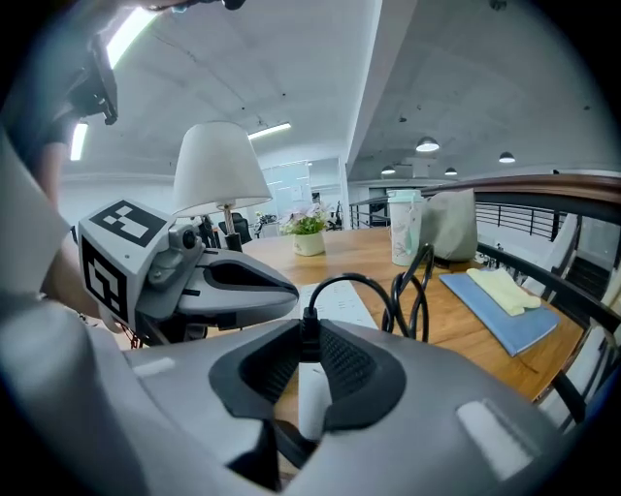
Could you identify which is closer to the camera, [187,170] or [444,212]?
[187,170]

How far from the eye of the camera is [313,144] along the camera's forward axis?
355.2cm

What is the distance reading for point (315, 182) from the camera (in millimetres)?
4337

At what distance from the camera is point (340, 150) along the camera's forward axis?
139.63 inches

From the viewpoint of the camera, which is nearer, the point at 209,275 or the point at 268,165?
the point at 209,275

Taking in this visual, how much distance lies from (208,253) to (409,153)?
654.5 cm

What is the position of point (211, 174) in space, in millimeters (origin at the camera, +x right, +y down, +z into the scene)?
(-156, -113, 188)

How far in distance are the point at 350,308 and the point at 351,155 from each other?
3770 mm

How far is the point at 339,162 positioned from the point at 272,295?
440.0cm

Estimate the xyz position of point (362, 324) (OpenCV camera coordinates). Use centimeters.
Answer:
(5.9, 9.0, 15.5)

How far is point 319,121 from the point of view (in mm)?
3168

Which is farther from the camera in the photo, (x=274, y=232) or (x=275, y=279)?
(x=274, y=232)

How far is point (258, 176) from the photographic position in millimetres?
246

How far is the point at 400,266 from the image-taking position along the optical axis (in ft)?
1.115

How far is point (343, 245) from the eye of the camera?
596 mm

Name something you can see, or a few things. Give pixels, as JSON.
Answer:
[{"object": "white plug", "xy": [310, 392]}]

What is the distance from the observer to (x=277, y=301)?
0.387 feet

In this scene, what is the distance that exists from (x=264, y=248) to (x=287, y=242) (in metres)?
0.132
